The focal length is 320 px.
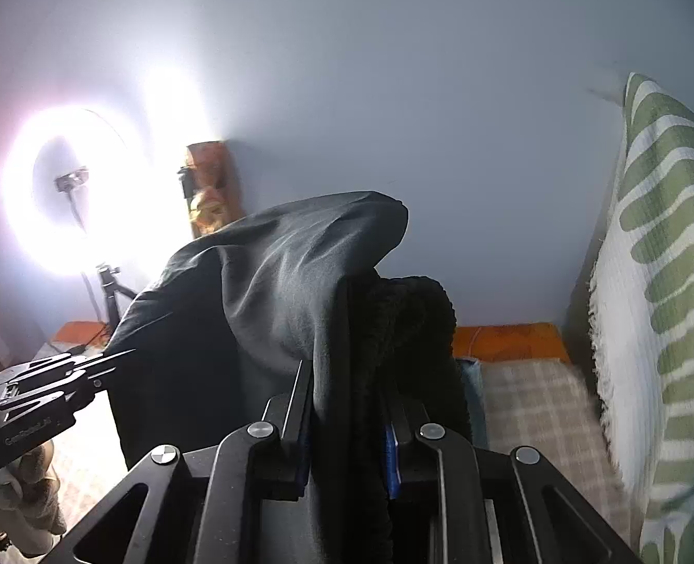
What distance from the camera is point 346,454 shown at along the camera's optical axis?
8.1cm

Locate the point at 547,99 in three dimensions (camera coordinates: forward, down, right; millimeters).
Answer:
(282, -219, 242)

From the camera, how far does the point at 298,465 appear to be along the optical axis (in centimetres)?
6.6

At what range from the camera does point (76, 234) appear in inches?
14.83

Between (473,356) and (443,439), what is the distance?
1.348ft

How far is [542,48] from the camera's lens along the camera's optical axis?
24.6 cm

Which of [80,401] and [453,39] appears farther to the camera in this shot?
[453,39]

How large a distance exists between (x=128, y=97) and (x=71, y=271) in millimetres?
472

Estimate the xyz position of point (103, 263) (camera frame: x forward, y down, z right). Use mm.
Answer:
(420, -32, -403)

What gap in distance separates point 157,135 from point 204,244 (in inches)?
10.35

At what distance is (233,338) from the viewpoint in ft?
0.612

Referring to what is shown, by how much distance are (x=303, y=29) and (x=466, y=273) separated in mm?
386

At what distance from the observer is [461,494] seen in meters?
0.050

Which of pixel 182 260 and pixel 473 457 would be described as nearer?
pixel 473 457

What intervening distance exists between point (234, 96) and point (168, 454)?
0.390 m

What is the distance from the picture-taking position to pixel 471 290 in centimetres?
45.6

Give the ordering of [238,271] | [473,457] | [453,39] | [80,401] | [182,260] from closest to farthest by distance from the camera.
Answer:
[473,457] < [80,401] < [238,271] < [182,260] < [453,39]

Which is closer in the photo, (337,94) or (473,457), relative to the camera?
(473,457)

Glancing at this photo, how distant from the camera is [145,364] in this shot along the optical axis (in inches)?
6.85

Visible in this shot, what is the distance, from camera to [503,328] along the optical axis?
0.477m

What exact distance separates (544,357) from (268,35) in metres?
0.570

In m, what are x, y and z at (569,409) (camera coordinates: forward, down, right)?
(0.325, 0.168, 0.296)

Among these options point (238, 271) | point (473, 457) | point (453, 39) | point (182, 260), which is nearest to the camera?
point (473, 457)
